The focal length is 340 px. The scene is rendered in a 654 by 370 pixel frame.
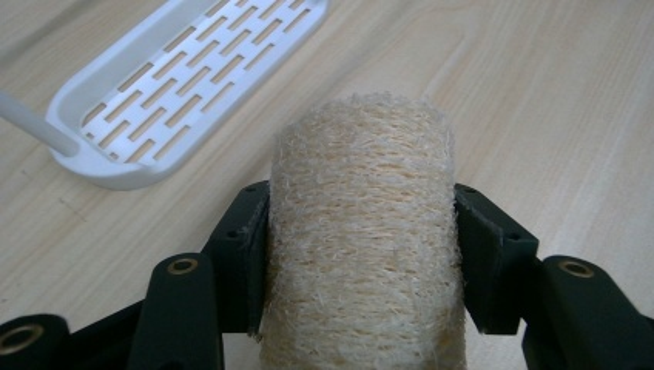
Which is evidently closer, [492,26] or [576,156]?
[576,156]

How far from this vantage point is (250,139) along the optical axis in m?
0.161

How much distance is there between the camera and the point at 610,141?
0.158 meters

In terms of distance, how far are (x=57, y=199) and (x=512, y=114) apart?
218 mm

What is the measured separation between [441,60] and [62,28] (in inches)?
8.43

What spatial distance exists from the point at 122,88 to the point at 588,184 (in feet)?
0.754

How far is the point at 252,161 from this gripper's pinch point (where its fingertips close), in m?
0.065

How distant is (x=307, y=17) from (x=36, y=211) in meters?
0.162

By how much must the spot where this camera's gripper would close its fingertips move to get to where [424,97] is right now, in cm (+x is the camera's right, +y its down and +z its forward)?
(4.0, -5.1, 5.5)

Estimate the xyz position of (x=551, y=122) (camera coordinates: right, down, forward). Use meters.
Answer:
(0.109, -0.031, 0.162)

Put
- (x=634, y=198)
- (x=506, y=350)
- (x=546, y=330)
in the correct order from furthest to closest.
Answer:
1. (x=634, y=198)
2. (x=506, y=350)
3. (x=546, y=330)

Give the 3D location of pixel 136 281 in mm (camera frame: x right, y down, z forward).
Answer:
(-79, 40, 137)

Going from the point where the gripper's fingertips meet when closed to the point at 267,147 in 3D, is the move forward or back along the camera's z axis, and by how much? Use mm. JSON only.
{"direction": "forward", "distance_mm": 46}

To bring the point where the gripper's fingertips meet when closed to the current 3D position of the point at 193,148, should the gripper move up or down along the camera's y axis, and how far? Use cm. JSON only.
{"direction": "up", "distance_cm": 2.5}

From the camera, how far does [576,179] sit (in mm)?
151

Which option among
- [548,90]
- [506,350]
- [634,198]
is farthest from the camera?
[548,90]

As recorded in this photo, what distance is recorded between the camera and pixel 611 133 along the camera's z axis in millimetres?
159

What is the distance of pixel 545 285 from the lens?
62 millimetres

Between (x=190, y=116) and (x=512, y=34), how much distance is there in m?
0.177

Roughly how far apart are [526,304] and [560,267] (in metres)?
0.010

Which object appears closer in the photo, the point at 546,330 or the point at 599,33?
the point at 546,330

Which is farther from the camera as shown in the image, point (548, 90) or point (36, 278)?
point (548, 90)

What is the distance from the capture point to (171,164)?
0.498ft

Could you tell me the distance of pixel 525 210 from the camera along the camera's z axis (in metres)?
0.146

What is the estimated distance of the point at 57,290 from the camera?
0.136m

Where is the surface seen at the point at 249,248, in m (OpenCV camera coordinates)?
(-0.016, 0.013, 0.070)

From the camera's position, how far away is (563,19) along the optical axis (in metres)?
0.186
